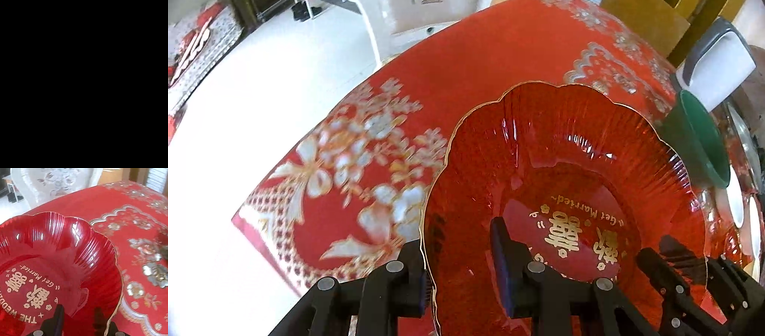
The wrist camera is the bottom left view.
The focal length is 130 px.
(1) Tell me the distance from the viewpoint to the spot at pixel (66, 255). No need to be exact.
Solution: 16 cm
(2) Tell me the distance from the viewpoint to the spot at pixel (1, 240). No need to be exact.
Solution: 16 cm
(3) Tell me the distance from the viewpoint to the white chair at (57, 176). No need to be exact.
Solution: 61 cm
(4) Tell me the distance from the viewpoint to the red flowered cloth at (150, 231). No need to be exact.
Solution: 28 cm
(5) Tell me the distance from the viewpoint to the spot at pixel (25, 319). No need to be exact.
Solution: 12 cm
